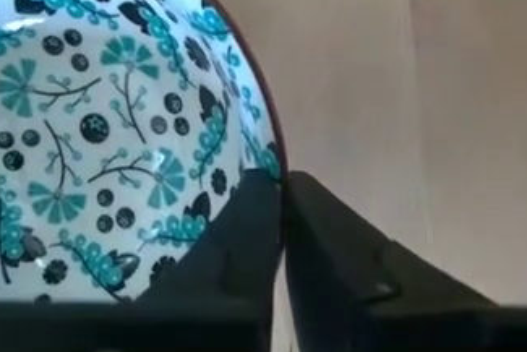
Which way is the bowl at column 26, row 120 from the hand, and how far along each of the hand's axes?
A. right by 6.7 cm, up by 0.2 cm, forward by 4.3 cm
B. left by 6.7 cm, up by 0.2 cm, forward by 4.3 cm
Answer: B
